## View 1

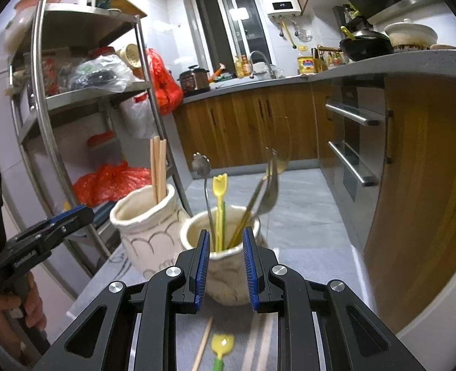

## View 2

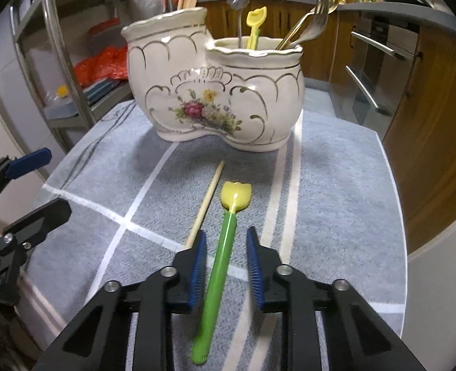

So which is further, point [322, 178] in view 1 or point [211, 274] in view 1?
point [322, 178] in view 1
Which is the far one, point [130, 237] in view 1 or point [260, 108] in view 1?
point [260, 108] in view 1
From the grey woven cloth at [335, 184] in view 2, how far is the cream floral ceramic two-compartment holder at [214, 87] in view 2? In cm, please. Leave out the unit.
13.3
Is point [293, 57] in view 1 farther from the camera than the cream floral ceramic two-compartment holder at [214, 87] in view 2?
Yes
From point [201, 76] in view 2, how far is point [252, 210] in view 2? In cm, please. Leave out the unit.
11.5
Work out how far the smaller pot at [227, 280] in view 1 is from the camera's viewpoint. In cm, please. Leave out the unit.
16.3
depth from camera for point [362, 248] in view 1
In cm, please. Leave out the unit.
61.2
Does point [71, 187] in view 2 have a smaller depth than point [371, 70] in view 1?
Yes
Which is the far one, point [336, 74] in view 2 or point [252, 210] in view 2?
point [336, 74] in view 2
